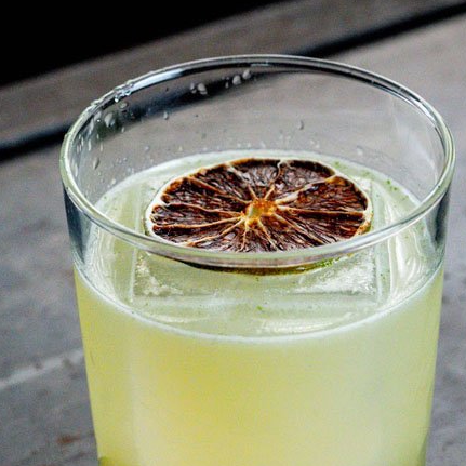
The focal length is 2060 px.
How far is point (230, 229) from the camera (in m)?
0.446
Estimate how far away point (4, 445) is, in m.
0.510
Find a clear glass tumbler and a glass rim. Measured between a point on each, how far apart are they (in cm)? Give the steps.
Clear glass tumbler: pixel (258, 336), depth ~ 42.6 cm
Glass rim: pixel (258, 257), depth ~ 41.5 cm
Difference across the image ~ 1.6 cm
Depth difference = 42.6 - 41.5 = 1.1 cm
Distance = sqrt(difference across the image**2 + depth difference**2) = sqrt(1.6**2 + 1.1**2) = 1.9 cm
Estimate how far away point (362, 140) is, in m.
0.486
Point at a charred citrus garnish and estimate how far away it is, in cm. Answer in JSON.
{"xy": [260, 207], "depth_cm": 45.1}
